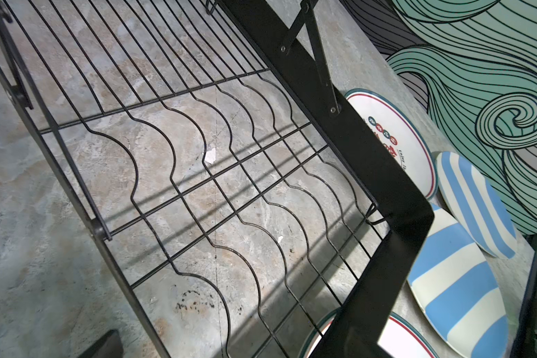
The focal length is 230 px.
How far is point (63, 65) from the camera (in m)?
0.21
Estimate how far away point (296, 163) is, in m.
0.28
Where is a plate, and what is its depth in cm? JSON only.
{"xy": [394, 129], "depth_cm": 42.2}
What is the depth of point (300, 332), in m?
0.21
